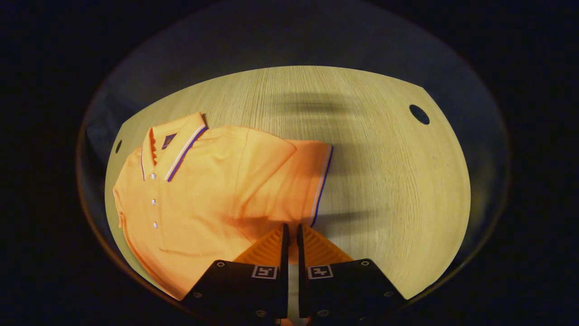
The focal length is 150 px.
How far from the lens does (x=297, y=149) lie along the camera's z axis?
165mm

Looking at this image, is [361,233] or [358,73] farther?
[358,73]

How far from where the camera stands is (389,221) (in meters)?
0.131

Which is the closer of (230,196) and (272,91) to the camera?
(230,196)

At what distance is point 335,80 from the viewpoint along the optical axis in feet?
0.684

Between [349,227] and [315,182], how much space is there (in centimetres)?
6.9

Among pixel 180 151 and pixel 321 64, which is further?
pixel 321 64

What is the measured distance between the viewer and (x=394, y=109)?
7.22 inches

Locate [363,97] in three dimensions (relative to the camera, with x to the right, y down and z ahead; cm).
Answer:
(12.0, -13.0, 19.2)

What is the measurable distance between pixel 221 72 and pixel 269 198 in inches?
11.95

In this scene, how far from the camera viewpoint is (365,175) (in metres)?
0.151

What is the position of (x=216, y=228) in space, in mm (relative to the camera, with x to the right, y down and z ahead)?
(-84, 79, 136)

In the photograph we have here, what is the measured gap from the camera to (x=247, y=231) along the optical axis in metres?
0.138

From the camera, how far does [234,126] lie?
0.587ft

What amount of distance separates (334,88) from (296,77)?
74mm

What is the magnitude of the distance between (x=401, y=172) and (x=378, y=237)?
96 mm

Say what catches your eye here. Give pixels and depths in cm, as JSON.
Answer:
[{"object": "pale wooden worktop", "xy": [384, 158], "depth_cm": 15.6}]

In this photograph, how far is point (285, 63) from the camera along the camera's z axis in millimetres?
219
